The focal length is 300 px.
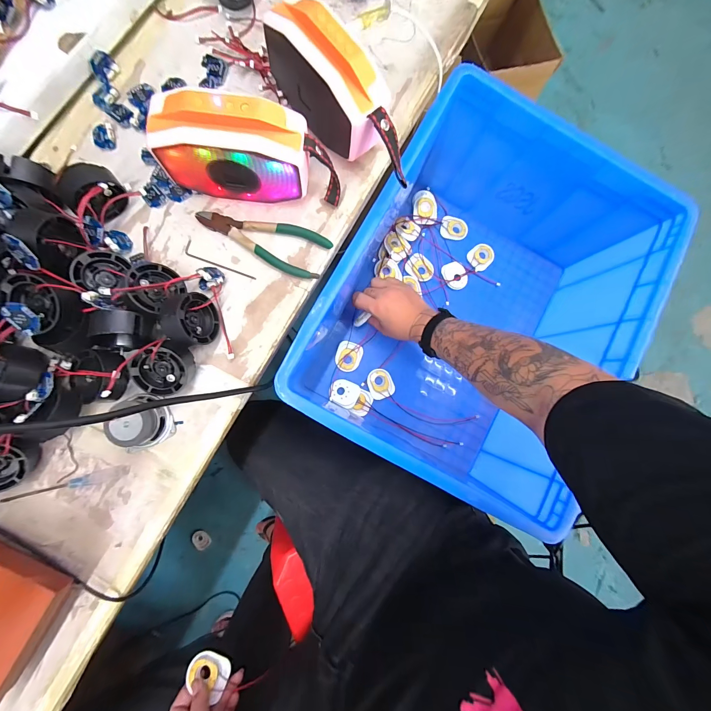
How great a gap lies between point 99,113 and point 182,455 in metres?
0.399

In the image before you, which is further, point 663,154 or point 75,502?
point 663,154

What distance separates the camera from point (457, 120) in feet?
1.599

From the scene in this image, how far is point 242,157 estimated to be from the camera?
291mm

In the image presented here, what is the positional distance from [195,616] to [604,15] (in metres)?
2.830

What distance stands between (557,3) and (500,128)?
1554 mm

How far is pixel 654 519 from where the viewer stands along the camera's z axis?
169mm

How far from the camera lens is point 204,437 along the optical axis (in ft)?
1.078

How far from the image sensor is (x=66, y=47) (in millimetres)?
318

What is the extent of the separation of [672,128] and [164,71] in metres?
1.916

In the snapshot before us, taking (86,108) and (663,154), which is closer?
(86,108)

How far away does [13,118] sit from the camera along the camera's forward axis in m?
0.307

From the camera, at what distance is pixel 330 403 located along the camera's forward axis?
0.567m

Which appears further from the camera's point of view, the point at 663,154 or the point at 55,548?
the point at 663,154

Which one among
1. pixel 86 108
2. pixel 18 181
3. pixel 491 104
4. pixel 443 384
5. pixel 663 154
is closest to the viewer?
pixel 18 181

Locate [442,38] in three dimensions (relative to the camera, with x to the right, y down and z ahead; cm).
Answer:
(11.4, -41.6, 39.7)

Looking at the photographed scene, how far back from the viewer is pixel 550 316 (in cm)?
61.6

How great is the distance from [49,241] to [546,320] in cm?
76.1

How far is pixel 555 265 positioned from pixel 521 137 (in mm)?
288

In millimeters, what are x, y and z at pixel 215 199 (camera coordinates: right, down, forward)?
(-164, -183, 356)

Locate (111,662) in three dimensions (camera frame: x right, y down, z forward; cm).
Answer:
(-75.9, 95.6, 94.2)

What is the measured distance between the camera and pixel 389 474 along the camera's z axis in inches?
16.84

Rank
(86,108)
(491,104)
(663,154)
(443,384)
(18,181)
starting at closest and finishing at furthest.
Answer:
(18,181) → (86,108) → (491,104) → (443,384) → (663,154)
